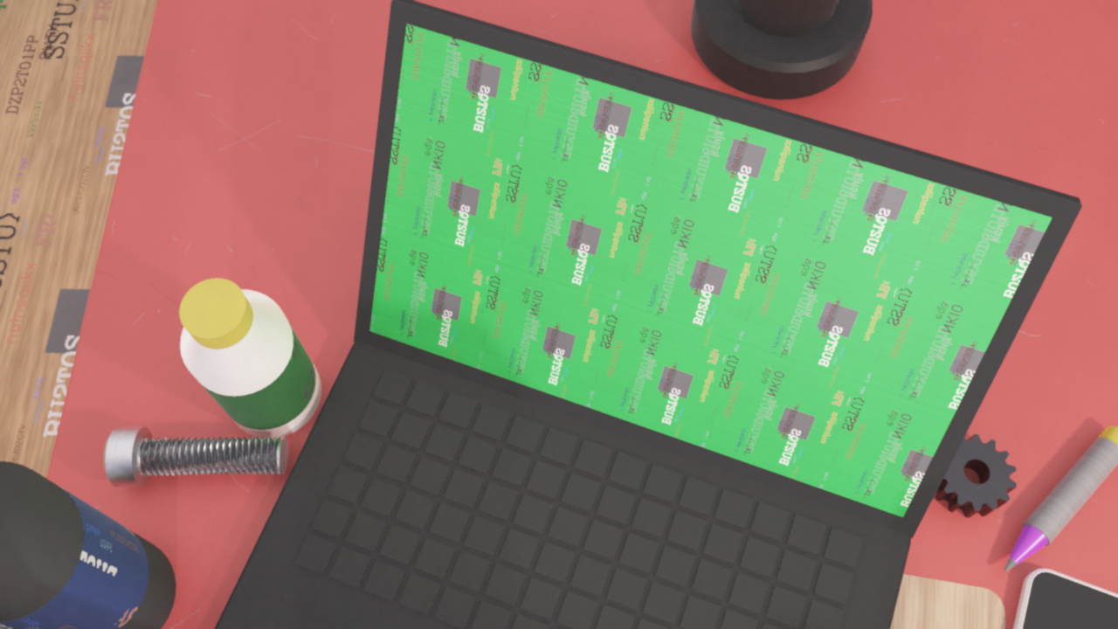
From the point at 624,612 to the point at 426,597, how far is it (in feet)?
0.321

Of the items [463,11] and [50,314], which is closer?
[463,11]

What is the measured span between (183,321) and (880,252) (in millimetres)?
313

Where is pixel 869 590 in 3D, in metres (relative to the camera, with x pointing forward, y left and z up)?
(0.535, -0.153, -0.136)

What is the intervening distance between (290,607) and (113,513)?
0.114 metres

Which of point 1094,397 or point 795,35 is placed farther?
point 795,35

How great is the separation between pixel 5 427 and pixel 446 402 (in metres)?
0.974

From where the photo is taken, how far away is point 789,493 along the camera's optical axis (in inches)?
21.88

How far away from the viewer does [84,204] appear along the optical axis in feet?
4.767

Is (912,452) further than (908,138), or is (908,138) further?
(908,138)

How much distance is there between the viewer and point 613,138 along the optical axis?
491 mm

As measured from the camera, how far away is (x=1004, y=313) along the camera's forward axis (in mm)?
476

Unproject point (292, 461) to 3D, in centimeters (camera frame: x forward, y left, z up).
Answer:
(57.9, 14.2, -7.9)

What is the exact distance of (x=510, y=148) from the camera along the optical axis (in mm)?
509

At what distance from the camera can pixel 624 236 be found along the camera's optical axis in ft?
1.683

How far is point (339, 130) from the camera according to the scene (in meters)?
0.665

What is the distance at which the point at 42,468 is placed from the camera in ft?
4.277
